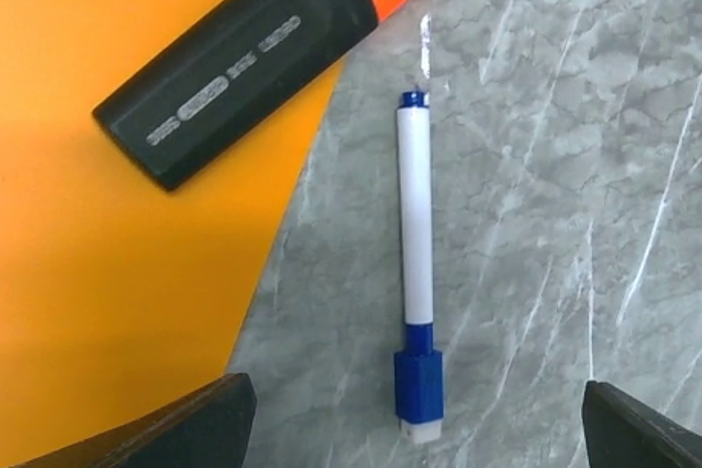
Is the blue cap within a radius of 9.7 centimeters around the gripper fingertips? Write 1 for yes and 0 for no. 1
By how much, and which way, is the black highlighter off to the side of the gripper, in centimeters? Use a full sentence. With respect to the gripper tips, the lateral displacement of the black highlighter is 4.2 centimeters left.
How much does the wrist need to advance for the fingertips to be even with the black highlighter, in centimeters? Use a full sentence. To be level with the black highlighter, the gripper must still advance 6.0 centimeters.
